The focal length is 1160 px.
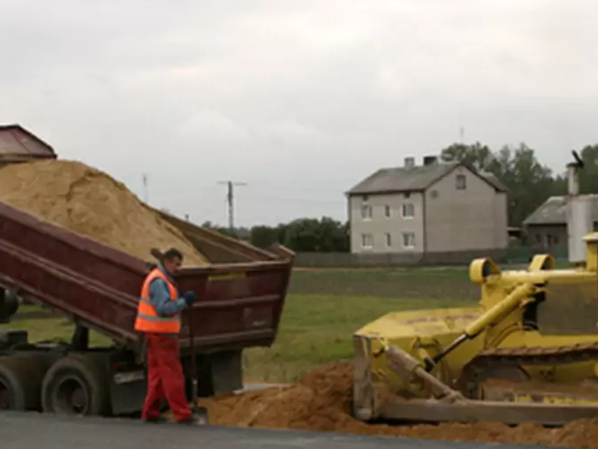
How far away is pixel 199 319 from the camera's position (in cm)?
1189

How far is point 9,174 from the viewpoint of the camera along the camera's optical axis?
13646mm

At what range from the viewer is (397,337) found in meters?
11.8

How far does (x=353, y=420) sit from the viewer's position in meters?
11.6

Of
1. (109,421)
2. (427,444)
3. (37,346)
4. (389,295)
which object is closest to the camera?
(427,444)

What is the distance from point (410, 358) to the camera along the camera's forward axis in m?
11.5

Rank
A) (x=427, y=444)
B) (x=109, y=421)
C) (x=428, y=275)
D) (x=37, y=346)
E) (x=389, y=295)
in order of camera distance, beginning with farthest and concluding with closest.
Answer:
(x=428, y=275), (x=389, y=295), (x=37, y=346), (x=109, y=421), (x=427, y=444)

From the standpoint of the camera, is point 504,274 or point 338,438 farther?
point 504,274

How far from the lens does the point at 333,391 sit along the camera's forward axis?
12.0 metres

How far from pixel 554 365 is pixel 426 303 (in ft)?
63.2

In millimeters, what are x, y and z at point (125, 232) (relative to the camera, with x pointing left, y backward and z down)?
(1902, -12906, 94)

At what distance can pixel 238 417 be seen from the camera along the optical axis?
38.7 feet

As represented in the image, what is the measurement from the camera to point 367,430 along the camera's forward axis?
11187 mm

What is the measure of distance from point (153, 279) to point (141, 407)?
1759mm

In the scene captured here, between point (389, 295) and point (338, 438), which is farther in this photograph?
point (389, 295)

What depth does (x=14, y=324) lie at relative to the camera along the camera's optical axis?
2383cm

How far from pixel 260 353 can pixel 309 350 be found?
34.5 inches

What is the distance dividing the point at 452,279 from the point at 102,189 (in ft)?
113

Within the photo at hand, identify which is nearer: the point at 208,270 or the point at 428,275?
the point at 208,270

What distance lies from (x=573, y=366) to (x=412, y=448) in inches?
107

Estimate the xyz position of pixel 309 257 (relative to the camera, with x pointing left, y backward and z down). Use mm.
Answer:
(-705, -76224, 2182)

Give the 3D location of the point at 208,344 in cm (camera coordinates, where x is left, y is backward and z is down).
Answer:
(94, -1204, 124)

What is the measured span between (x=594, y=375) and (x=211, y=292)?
3.95 metres
